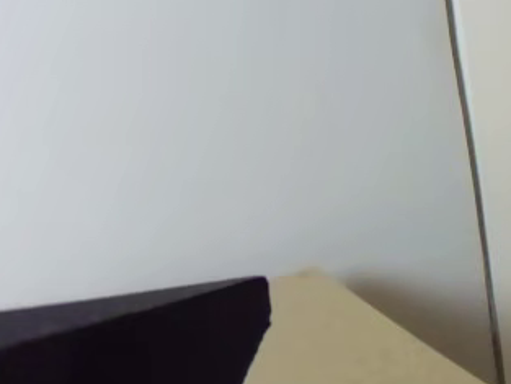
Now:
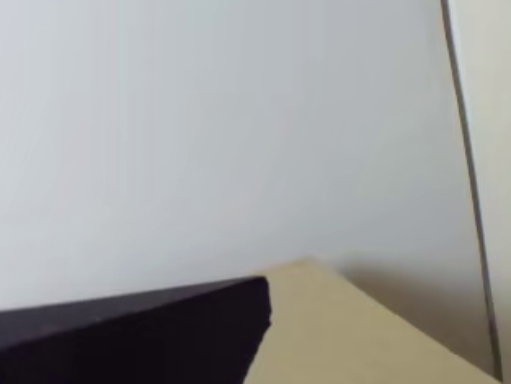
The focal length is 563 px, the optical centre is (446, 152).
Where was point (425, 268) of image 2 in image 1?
[428, 278]
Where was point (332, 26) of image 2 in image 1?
[337, 35]
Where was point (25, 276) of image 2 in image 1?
[27, 281]
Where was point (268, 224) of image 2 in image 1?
[272, 232]
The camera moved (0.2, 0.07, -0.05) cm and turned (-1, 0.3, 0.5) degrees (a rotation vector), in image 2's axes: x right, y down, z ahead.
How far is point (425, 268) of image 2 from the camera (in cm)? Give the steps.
In image 1: (428, 278)
Lens distortion: small
With the camera's turn undone = (428, 278) rotated by (1, -0.3, -0.5) degrees = (426, 268)
Shift in x = 426 − 425 = 1 px, too small to triangulate
Depth by eye ≈ 74.5 cm
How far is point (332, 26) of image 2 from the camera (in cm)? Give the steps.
In image 1: (337, 35)
Lens distortion: small
With the camera's turn undone = (337, 35) rotated by (1, -0.3, -0.5) degrees = (332, 26)
Shift in x = 332 − 332 = 0 px, too small to triangulate
Depth by eye ≈ 64.1 cm
